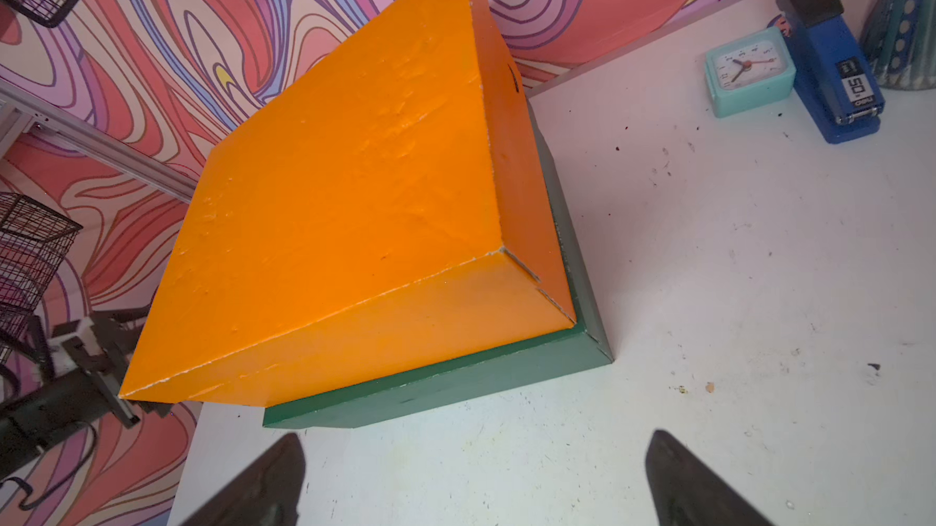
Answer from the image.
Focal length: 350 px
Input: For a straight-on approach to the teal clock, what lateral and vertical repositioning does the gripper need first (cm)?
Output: Shift it 26.4 centimetres right and 8.3 centimetres up.
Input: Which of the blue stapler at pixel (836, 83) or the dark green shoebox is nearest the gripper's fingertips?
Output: The dark green shoebox is nearest.
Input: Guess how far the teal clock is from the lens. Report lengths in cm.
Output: It's 34.8 centimetres away.
